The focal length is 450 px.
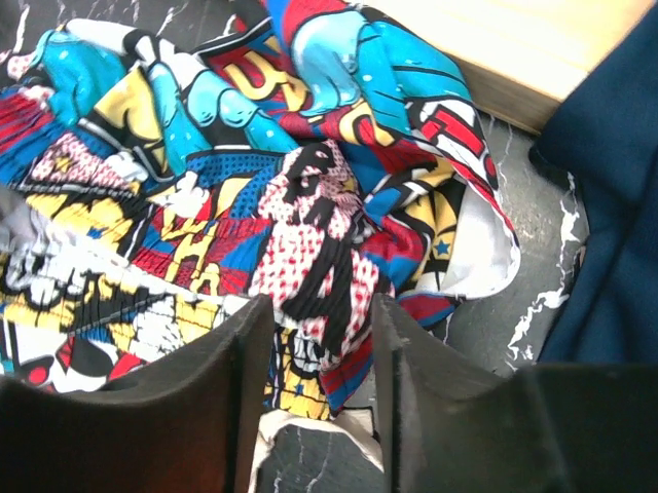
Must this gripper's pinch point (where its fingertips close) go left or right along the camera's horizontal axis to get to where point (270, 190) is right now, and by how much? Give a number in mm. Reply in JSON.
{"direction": "left", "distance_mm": 24}

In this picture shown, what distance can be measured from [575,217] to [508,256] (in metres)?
0.072

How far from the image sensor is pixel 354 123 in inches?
8.38

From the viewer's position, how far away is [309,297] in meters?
0.185

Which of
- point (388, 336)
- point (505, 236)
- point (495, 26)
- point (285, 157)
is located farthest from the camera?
point (495, 26)

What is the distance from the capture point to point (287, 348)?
0.253m

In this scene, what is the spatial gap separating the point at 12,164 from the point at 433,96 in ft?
0.661

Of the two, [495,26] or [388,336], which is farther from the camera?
[495,26]

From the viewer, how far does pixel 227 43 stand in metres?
0.241

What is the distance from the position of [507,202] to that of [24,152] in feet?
0.816

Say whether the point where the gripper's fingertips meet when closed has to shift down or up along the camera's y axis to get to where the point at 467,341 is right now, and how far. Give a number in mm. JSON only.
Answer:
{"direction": "down", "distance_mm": 33}

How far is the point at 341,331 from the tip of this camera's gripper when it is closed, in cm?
4.2

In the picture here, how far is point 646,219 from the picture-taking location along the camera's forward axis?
0.186 m

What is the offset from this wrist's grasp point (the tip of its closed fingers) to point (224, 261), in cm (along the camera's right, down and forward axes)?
(-4.3, -1.3, 4.7)

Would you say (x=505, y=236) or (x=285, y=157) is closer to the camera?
(x=505, y=236)

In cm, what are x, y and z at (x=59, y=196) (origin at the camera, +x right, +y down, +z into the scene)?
(-13.3, -2.5, 22.3)

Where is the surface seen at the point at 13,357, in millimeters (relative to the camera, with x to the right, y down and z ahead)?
(-205, 73, 294)

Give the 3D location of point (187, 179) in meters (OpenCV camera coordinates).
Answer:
(-0.077, -0.037, 0.246)

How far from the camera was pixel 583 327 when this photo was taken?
0.214m

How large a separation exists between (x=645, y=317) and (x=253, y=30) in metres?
0.232

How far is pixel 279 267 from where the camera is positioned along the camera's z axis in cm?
18.7

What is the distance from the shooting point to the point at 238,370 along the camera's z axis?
10.2cm

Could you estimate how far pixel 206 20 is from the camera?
306mm

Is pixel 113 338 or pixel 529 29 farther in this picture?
pixel 113 338

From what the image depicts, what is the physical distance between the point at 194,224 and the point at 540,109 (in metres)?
0.178

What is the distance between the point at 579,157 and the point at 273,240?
143mm

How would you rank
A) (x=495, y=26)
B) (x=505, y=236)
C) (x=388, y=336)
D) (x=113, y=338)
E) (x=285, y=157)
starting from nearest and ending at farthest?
(x=388, y=336), (x=505, y=236), (x=285, y=157), (x=495, y=26), (x=113, y=338)
